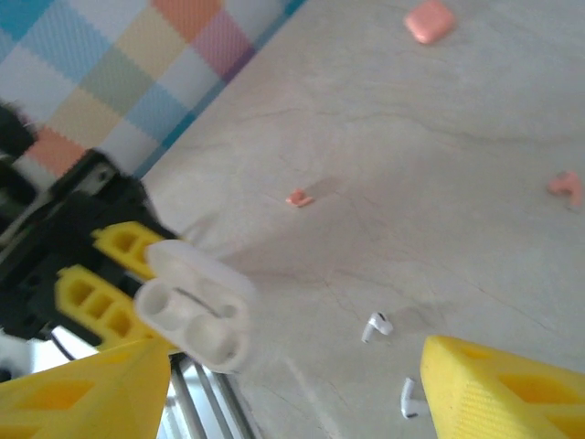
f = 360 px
If the right half of the photo were blacked out, could you still see the white charging case at pixel (197, 301)?
Yes.

One statement says the white charging case at pixel (197, 301) is right of the image centre; another says it is left. Which should be accepted, the first or the second?
The second.

Is the white earbud at pixel (378, 322) in the direction the gripper goes when it moves left in the camera image?
No.

